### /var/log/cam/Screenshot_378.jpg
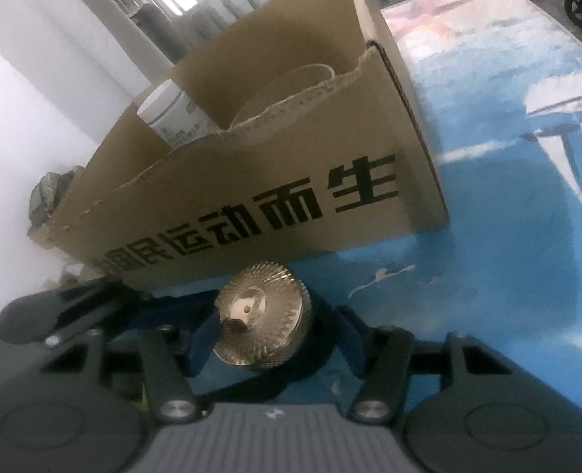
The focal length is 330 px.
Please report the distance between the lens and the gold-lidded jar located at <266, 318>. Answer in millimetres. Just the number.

129

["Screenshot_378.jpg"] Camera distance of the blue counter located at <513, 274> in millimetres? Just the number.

140

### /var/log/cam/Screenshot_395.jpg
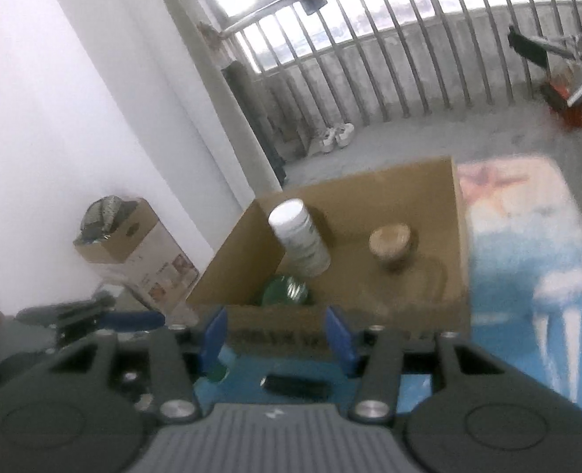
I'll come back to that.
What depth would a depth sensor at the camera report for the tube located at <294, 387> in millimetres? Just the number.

348

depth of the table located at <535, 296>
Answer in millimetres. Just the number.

303

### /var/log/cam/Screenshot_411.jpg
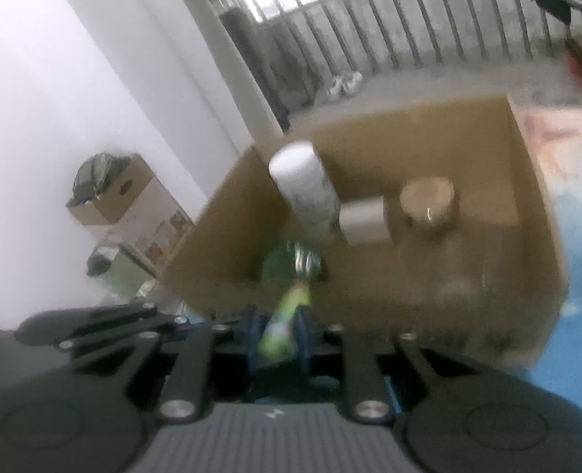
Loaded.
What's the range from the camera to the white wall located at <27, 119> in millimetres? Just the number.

1131

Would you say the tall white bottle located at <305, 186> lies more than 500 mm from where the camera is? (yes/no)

no

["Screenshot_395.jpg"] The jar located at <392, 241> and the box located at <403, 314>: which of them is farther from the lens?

jar

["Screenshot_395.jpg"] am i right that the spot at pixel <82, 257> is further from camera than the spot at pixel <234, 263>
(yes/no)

yes

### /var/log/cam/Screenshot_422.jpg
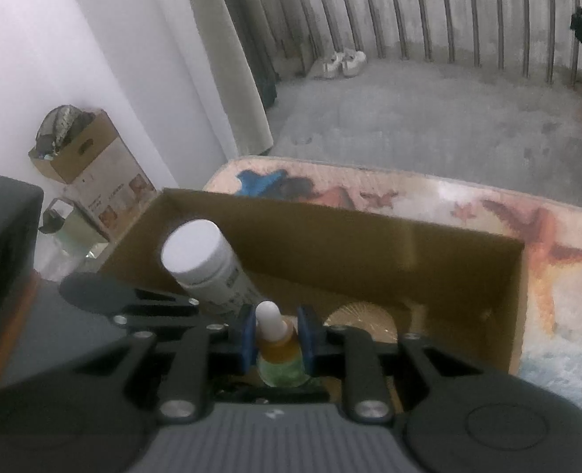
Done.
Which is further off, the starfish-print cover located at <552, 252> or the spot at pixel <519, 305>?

starfish-print cover located at <552, 252>

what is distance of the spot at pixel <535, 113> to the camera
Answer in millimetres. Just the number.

1124

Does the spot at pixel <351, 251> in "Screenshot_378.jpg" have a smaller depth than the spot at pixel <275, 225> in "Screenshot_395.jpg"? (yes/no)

yes

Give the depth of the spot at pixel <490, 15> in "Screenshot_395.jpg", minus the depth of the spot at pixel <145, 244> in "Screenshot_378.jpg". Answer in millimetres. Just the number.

1134

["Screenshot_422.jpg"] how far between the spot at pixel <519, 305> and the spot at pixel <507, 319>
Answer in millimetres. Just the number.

25

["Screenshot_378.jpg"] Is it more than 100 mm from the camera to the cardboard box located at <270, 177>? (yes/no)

yes

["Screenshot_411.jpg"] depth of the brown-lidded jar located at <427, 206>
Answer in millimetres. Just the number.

309

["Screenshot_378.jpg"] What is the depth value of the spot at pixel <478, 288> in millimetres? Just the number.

148

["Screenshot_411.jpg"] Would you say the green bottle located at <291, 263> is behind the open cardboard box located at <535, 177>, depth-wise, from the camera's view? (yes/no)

yes

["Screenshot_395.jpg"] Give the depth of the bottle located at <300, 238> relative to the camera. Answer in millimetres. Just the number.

470

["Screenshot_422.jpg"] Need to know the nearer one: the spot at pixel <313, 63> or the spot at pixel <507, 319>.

spot at pixel <507, 319>

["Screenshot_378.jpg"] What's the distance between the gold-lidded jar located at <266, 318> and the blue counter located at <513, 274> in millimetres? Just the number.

125

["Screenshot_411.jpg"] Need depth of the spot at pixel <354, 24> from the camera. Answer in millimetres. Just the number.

1839

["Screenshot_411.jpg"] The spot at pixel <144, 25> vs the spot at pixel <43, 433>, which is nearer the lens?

spot at pixel <43, 433>

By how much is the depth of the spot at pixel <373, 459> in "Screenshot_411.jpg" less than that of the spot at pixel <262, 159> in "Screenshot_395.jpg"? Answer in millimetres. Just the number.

1453

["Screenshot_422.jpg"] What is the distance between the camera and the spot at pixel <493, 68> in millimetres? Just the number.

1436

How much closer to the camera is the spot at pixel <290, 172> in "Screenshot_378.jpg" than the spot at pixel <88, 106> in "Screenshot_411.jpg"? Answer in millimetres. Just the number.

1025

